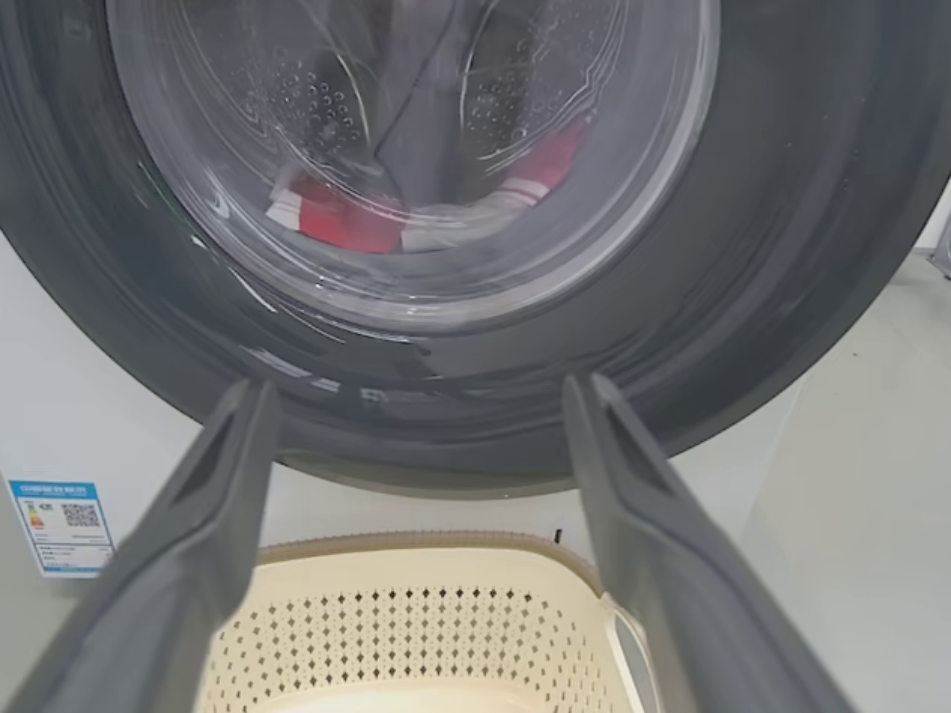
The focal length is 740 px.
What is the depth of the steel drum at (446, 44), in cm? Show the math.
Physical size ≈ 31.5 cm
Endpoints: (110, 44), (714, 44)
Apparent size = 714 - 110 = 604 px
Distance from the camera = focal length * physical size / apparent size = 740 * 31.5 / 604 = 38.6 cm
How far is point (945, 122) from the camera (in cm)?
30.3
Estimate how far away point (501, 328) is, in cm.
43.3
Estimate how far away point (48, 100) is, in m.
0.360
